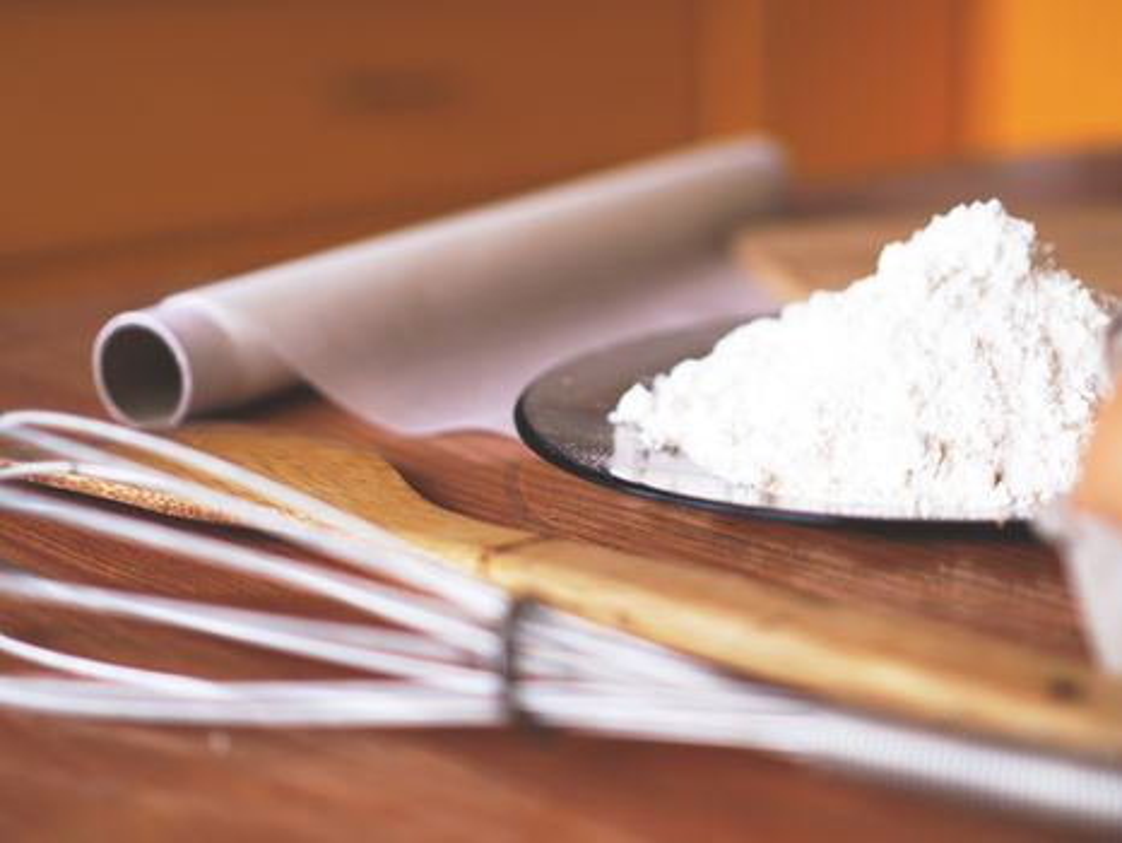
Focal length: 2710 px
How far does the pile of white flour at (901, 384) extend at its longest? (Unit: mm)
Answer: Approx. 123 millimeters.
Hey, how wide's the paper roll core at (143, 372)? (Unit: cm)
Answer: Approx. 3.6 centimeters.
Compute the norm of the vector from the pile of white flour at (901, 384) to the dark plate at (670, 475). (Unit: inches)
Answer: Approx. 2.5 inches.
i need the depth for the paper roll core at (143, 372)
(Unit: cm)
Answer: Approx. 81.7 centimeters.
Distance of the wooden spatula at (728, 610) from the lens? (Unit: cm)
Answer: Approx. 57.5 centimeters.
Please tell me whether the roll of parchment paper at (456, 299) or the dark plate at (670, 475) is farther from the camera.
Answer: The roll of parchment paper.
